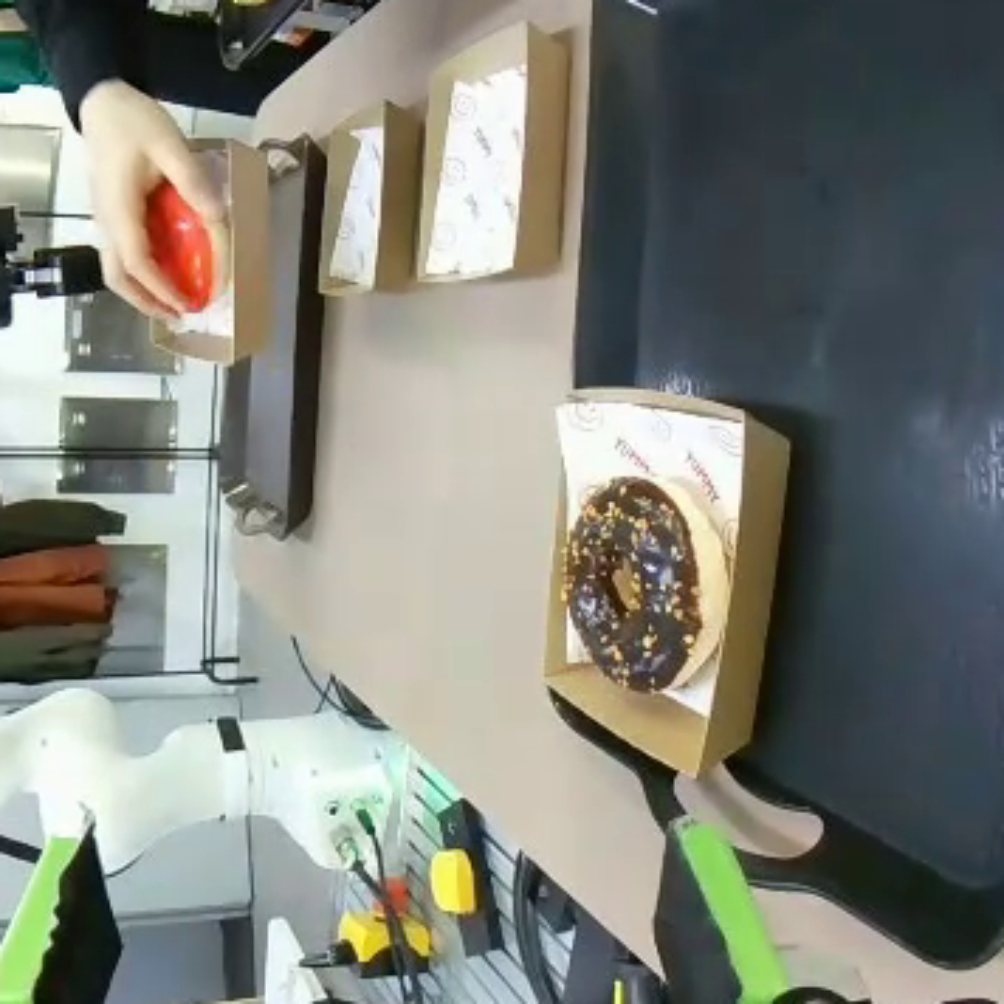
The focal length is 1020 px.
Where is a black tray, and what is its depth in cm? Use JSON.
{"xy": [855, 184], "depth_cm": 33.1}
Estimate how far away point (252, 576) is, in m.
1.164
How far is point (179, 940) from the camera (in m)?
4.826
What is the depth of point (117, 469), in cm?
403.7
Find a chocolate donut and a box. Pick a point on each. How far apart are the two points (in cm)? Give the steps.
Chocolate donut: pixel (644, 551), depth ~ 40.6 cm
Box: pixel (669, 729), depth ~ 41.0 cm
Gap across the image ~ 7.5 cm
Depth gap = 41.0 - 40.6 = 0.4 cm
Straight-line distance = sqrt(gap across the image**2 + depth gap**2) = sqrt(7.5**2 + 0.4**2) = 7.5 cm
